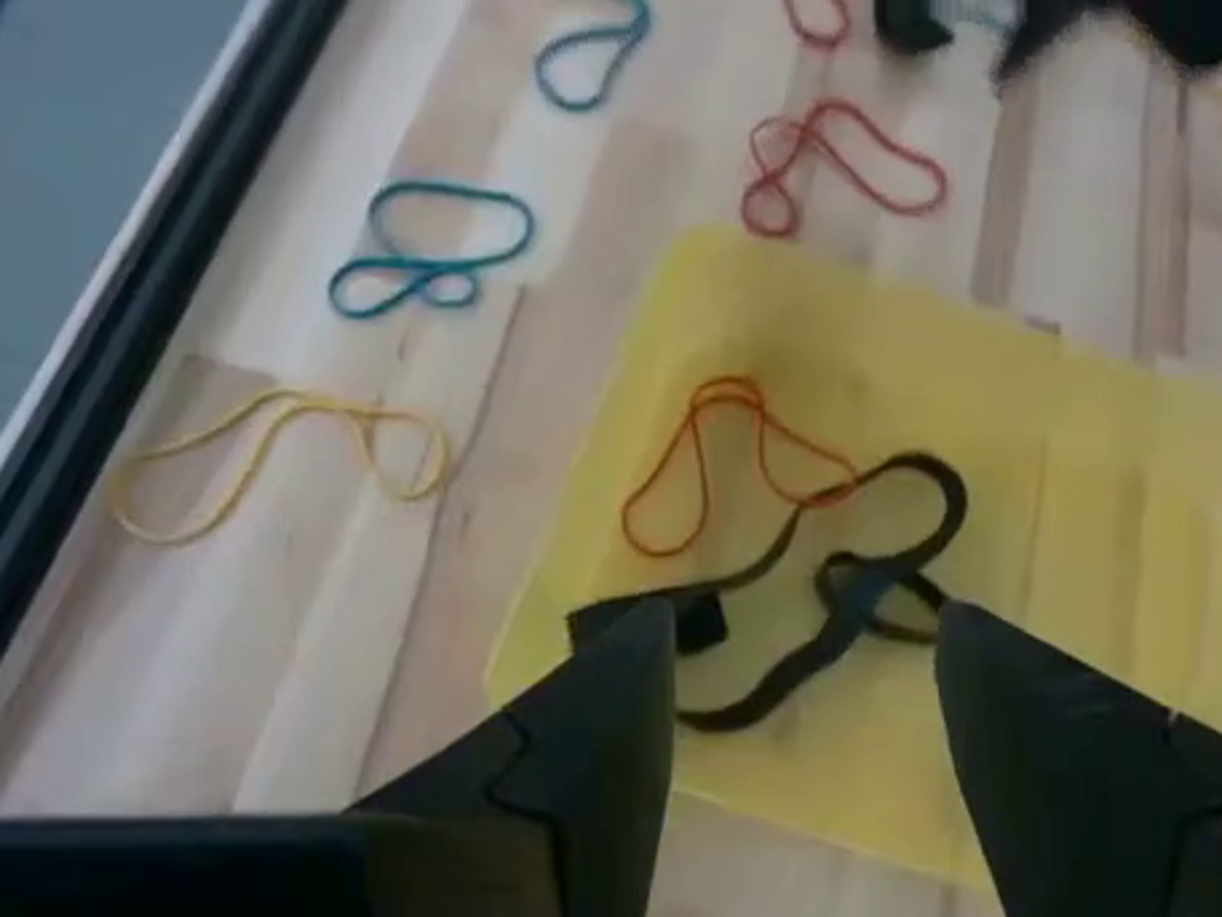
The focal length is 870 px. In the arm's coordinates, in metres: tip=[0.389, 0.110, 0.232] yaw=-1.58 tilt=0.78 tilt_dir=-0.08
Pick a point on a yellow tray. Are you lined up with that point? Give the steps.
Yellow tray: at (1148, 544)
Spot straight below the gripper: (720, 795)
Error right in the image ≈ 0.173 m
Error up in the image ≈ 0.097 m
Image right, in the arm's axes = (cos(yaw), sin(yaw)) = (cos(-1.58), sin(-1.58)) = (-0.009, -1.000)
Image up, in the arm's axes = (-sin(yaw), cos(yaw)) = (1.000, -0.009)
Move = error right × image right + error up × image up = 0.173 × (-0.009, -1.000) + 0.097 × (1.000, -0.009) = (0.095, -0.174) m
New position = tip + move = (0.389, 0.110) + (0.095, -0.174) = (0.484, -0.064) m
Length of the move = √(0.095² + (-0.174)²) = 0.198 m
Lined up (within 0.02 m)? 0.198 ≥ 0.02, so no
